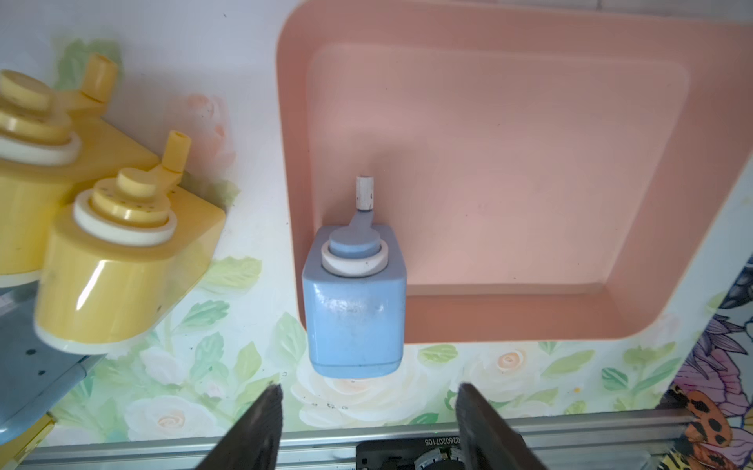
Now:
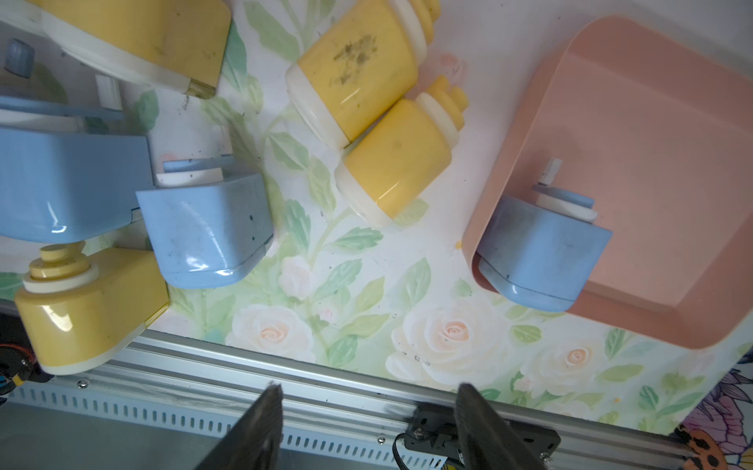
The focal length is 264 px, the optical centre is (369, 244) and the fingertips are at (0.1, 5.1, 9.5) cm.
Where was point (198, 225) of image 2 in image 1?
out of view
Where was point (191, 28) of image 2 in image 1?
out of view
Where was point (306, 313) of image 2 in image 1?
[192, 395]
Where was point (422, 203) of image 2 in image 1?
[252, 260]
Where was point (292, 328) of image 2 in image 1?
[186, 411]
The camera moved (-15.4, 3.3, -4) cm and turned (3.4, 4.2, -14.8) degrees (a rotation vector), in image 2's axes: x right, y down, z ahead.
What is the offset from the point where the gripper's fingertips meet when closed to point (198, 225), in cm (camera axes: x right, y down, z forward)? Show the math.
Same point in image 1: out of view, so can't triangulate
Estimated depth ~ 16.0 cm
Right of the camera = (x - centre x) * depth / focal length = (198 - 369) * 16.0 / 264 = -10.4 cm
Down from the camera = (y - centre y) * depth / focal length = (225 - 244) * 16.0 / 264 = -1.2 cm
From the fingertips = (right, down, depth) - fingertips = (-10.4, -1.2, 16.0) - (0.1, 5.1, 9.5) = (-10.5, -6.3, 6.5) cm
Would the fingertips close on that exact spot? no
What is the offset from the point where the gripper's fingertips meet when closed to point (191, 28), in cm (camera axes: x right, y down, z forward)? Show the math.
Same point in image 1: out of view, so can't triangulate
Estimated depth ~ 15.5 cm
Right of the camera ~ -10.5 cm
Down from the camera ~ -11.9 cm
From the fingertips = (right, down, depth) - fingertips = (-10.5, -11.9, 15.5) - (0.1, 5.1, 9.5) = (-10.6, -17.0, 6.0) cm
Would the fingertips close on that exact spot? no
